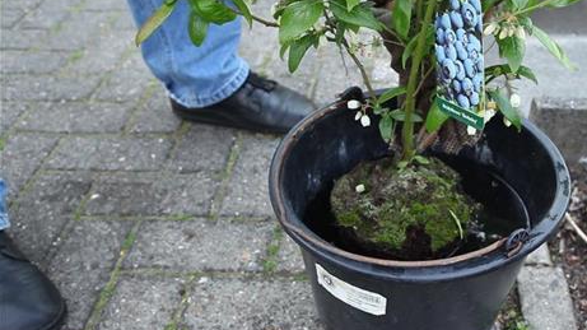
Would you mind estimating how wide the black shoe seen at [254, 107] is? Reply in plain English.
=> Around 9.2 centimetres across.
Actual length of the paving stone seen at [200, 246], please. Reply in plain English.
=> Around 19.1 centimetres, longest side.
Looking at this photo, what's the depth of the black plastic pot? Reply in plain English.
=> About 87.8 centimetres from the camera.
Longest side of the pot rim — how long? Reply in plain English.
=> It's about 29.3 centimetres long.
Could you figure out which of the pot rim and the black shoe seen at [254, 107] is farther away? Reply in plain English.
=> The black shoe, it's more distant.
